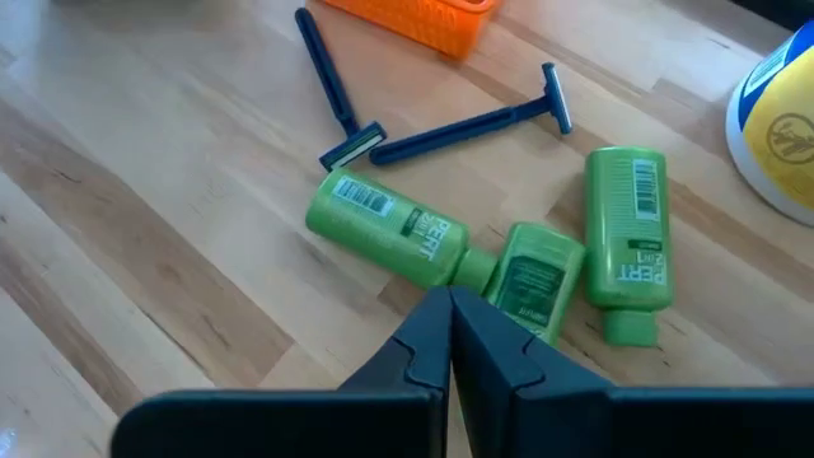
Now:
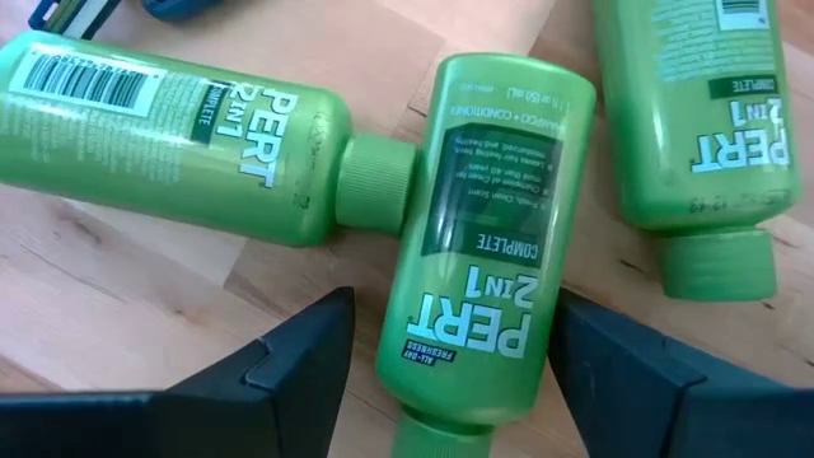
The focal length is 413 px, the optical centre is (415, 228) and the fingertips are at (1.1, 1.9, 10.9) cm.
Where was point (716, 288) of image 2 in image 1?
[628, 339]
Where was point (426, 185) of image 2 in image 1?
[499, 278]
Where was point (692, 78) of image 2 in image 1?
[621, 237]
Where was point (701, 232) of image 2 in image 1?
[622, 310]
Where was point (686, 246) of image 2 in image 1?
[615, 316]
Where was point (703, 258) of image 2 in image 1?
[622, 323]
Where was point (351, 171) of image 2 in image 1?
[467, 264]
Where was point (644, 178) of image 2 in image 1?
[597, 280]
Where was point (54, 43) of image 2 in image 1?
[350, 175]
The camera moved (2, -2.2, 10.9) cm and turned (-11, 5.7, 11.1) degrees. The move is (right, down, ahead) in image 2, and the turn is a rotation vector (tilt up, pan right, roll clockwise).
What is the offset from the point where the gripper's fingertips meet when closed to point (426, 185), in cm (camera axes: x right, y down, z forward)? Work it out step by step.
In image 1: (499, 278)
Lens distortion: too large to triangulate
Depth by eye ≈ 9.0 cm
Right of the camera = (x − centre x) × depth ÷ focal length = (426 − 415) × 9.0 ÷ 413 = 0.2 cm
Down from the camera = (y − centre y) × depth ÷ focal length = (185 − 228) × 9.0 ÷ 413 = -0.9 cm
From the fingertips = (right, down, depth) − fingertips = (0.2, -0.9, 9.0) − (1.1, 1.9, 10.9) = (-0.9, -2.8, -1.9) cm
Between the fingers? no
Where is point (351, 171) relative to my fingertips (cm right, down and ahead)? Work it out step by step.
In image 1: (467, 264)
Lens distortion: small
Corrected for the turn = (467, 264) rotated by (11, -5.7, -11.1) degrees = (424, 178)
Disparity in x = 424 − 351 = 73 px
Pixels from centre = 424 − 415 = 9 px
Depth = (focal length × move right − pixels from centre × move ahead) ÷ disparity = (413 × 2 − 9 × 10.9) ÷ 73 = (826 − 98.1) ÷ 73 = 727.9 ÷ 73 = 10.0 cm
Right of the camera = (x − centre x) × depth ÷ focal length = (351 − 415) × 10.0 ÷ 413 = -1.5 cm
Down from the camera = (y − centre y) × depth ÷ focal length = (171 − 228) × 10.0 ÷ 413 = -1.4 cm
From the fingertips = (right, down, depth) − fingertips = (-1.5, -1.4, 10.0) − (1.1, 1.9, 10.9) = (-2.6, -3.3, -0.9) cm
Between the fingers? no
